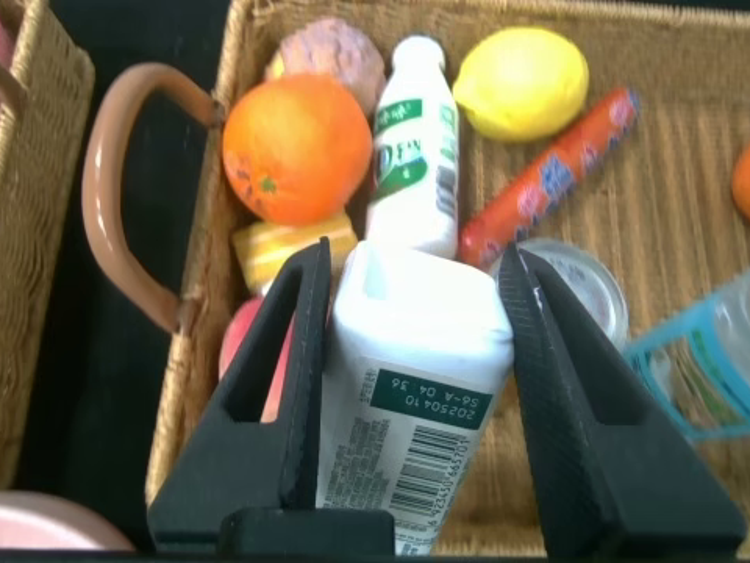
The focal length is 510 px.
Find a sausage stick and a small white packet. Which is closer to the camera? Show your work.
Sausage stick: at (552, 177), depth ≈ 29.9 cm
Small white packet: at (411, 376), depth ≈ 10.9 cm
Comparison: 10.9 < 29.9
Closer: small white packet
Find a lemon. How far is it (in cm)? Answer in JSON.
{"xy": [521, 82], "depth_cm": 29.1}
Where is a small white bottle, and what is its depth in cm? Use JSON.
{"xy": [413, 149], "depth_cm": 27.8}
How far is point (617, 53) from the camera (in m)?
0.320
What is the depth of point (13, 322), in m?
0.260
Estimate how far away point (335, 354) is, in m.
0.110
